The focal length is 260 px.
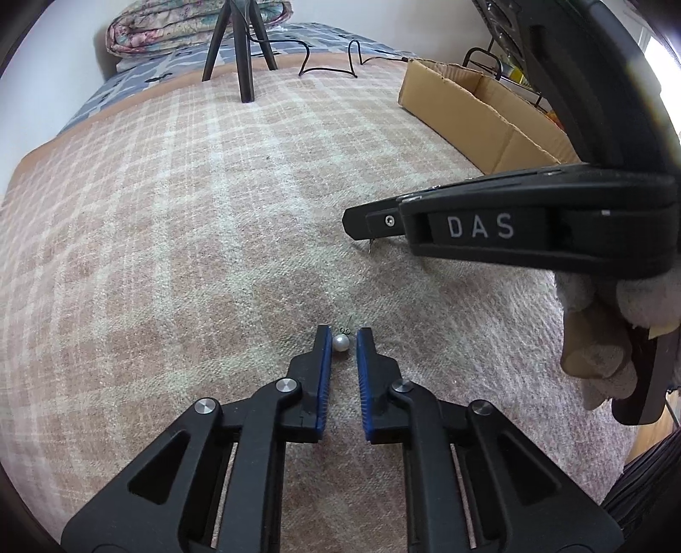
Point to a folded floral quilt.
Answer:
(178,26)

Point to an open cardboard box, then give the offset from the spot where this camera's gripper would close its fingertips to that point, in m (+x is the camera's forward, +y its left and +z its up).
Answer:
(477, 114), offset (0.052, -0.122, 0.172)

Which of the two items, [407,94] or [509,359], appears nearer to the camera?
[509,359]

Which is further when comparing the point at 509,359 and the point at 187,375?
the point at 509,359

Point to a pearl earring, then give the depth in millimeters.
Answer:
(340, 342), 116 millimeters

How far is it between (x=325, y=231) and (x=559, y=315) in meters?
0.181

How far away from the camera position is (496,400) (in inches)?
4.37

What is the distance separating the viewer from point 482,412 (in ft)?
0.202

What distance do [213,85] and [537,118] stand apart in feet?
1.501

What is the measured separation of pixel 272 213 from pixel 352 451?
137mm

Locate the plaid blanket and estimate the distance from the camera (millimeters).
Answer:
(213, 238), 141 millimeters

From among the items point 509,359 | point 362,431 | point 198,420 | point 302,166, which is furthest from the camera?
point 302,166

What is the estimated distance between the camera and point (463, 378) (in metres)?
0.117

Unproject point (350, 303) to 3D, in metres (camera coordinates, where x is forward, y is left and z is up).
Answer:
(0.131, -0.005, -0.018)

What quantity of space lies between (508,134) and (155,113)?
1.286ft

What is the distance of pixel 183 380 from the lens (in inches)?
3.89

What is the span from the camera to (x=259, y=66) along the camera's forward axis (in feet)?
1.074

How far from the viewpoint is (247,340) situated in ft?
0.376

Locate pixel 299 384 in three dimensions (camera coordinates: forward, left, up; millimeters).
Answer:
(78, 14, -37)

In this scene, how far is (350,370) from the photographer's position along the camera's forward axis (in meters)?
0.114

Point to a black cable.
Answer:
[327,69]

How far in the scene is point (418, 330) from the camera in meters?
0.128
